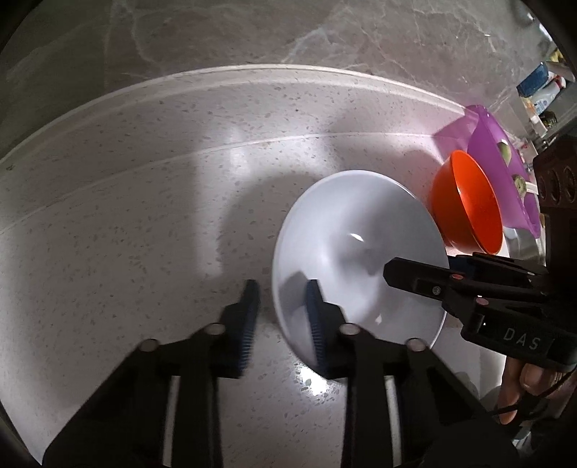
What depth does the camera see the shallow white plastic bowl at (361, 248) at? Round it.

16 cm

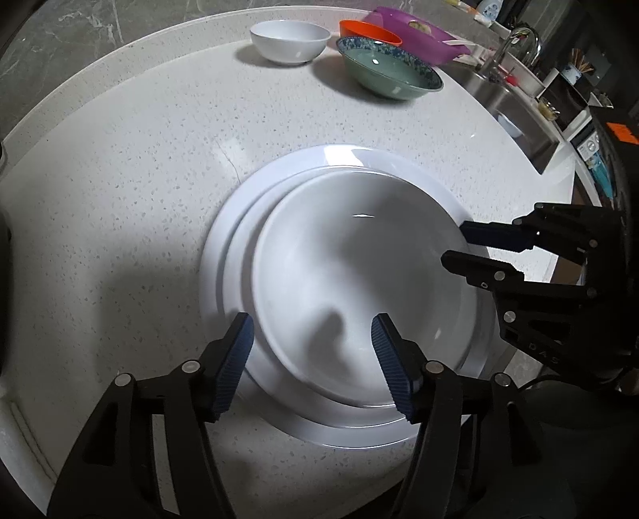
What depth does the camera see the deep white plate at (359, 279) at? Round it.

13 cm

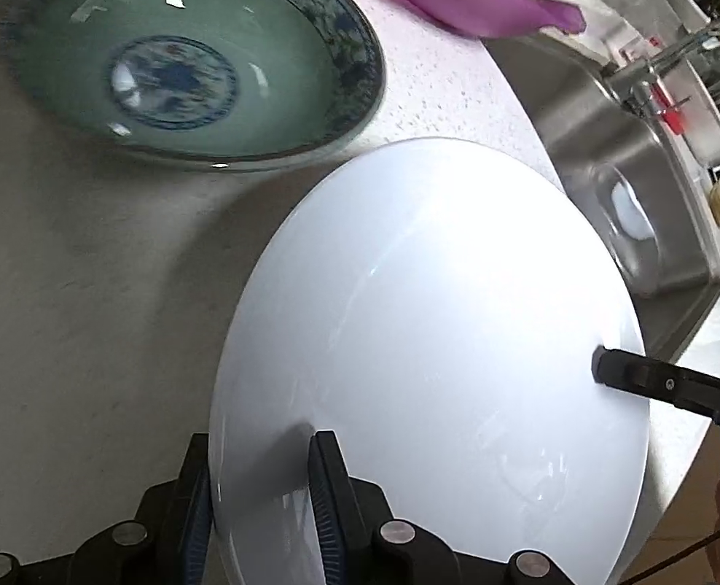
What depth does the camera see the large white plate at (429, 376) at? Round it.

15 cm

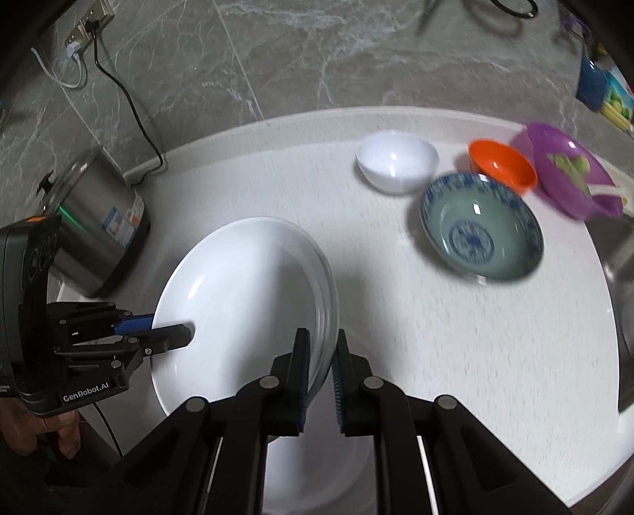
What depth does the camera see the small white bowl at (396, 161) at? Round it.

34 cm

